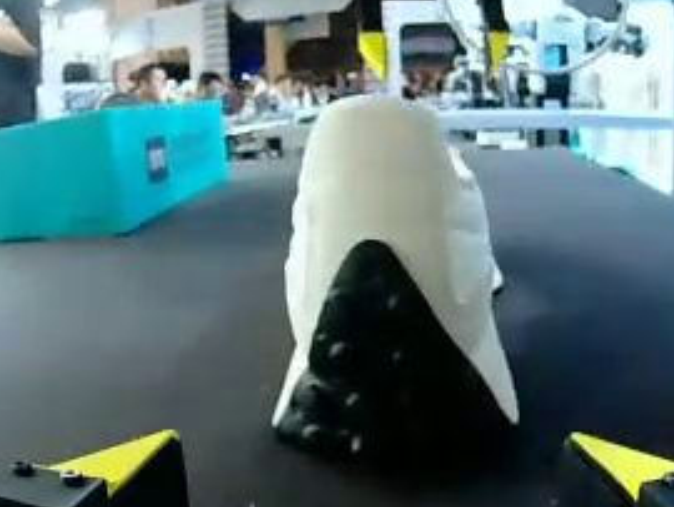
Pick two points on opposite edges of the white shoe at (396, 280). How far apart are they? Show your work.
Actual size ≈ 11.4 cm
Endpoints: (396, 98), (396, 445)
Size in the image = 445 − 98 = 347 px
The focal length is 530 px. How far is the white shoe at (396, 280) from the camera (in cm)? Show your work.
Depth = focal length × actual size ÷ size in the image = 530 × 11.4 ÷ 347 = 17.4 cm
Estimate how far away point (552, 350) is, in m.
0.254
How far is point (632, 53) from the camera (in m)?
2.706
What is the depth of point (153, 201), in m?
0.608
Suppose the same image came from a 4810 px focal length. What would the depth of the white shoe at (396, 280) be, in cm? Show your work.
Depth = focal length × actual size ÷ size in the image = 4810 × 11.4 ÷ 347 = 158.0 cm
